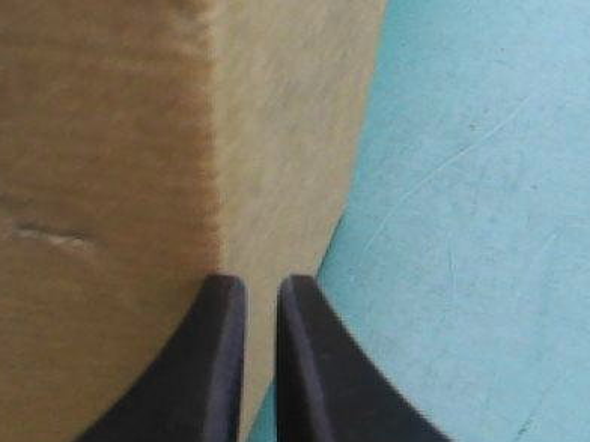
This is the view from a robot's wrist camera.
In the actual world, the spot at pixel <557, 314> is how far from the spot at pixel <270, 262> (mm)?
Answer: 130
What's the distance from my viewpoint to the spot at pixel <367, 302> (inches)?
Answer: 10.0
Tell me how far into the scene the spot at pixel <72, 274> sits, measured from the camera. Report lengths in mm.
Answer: 126
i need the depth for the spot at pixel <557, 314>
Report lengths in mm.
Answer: 253
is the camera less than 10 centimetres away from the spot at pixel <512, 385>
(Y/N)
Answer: N.
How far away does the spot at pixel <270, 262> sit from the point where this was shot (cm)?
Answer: 16.2
